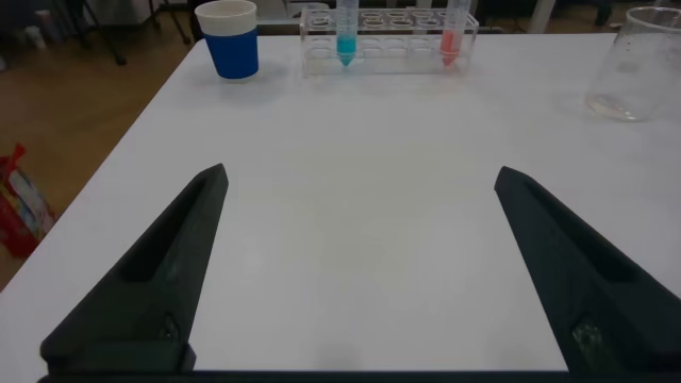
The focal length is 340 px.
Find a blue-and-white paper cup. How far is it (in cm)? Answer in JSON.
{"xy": [228, 20], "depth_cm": 41.6}
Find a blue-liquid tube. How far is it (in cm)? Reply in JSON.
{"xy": [348, 47], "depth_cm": 47.1}
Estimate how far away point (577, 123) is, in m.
0.41
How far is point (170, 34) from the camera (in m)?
2.65
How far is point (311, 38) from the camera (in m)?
0.56
